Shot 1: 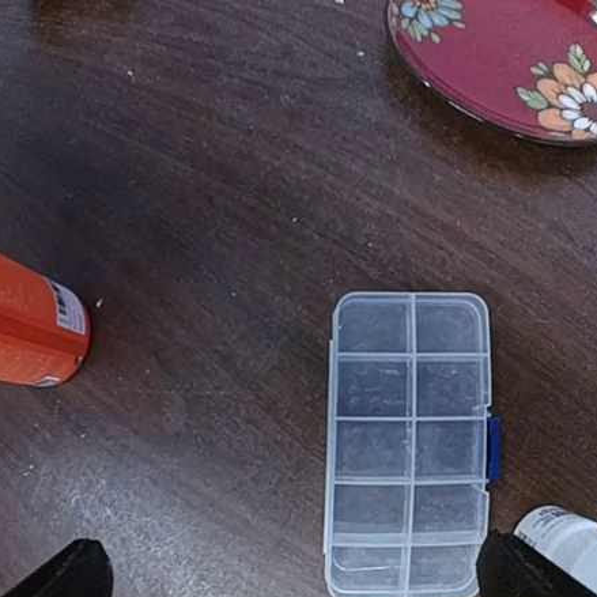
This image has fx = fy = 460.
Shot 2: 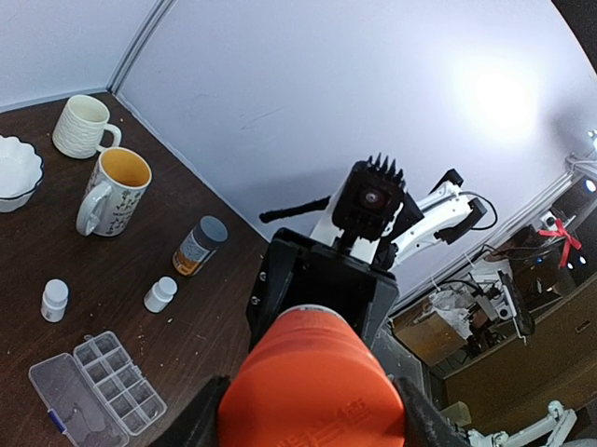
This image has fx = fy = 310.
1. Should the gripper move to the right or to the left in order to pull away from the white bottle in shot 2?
right
